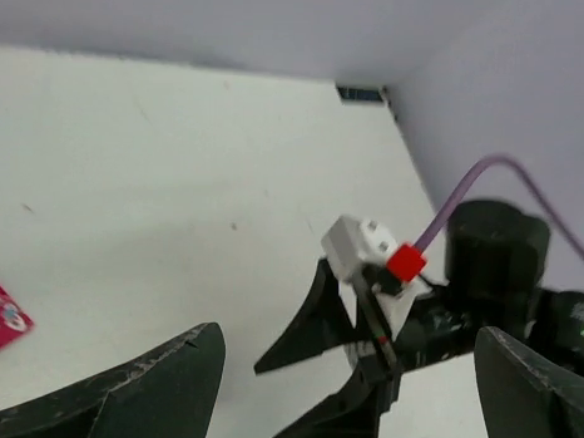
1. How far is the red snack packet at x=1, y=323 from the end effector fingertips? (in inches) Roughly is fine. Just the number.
15
